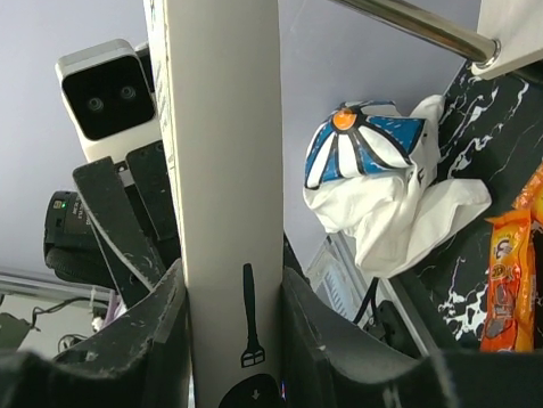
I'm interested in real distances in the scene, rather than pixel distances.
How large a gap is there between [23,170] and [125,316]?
651 mm

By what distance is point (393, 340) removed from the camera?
1.904 feet

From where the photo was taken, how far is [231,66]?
11.1 centimetres

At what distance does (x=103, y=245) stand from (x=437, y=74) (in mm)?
592

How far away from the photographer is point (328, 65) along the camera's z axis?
628 millimetres

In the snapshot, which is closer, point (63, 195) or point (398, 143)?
point (63, 195)

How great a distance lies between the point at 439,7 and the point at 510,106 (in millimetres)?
183

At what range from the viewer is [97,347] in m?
0.076

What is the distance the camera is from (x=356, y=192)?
58.6 centimetres

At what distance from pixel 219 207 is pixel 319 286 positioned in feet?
2.311

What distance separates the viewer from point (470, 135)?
554 mm

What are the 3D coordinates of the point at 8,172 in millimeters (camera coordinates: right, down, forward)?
(-394, -47, 643)

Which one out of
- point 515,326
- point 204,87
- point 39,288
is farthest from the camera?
point 39,288

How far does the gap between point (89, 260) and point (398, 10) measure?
34.4 cm

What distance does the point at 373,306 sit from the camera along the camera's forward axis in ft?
2.082

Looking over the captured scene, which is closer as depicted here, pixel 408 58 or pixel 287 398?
pixel 287 398

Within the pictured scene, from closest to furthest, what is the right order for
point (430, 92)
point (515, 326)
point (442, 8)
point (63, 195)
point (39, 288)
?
point (63, 195)
point (515, 326)
point (442, 8)
point (430, 92)
point (39, 288)

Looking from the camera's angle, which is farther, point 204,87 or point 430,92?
point 430,92

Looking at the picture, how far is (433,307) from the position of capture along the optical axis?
0.541m

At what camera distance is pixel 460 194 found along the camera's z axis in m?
0.512

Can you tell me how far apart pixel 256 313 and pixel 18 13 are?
570 mm

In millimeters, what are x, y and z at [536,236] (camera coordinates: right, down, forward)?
(254, 31, 441)

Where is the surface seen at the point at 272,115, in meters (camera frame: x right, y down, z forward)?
(0.000, -0.023, 0.115)
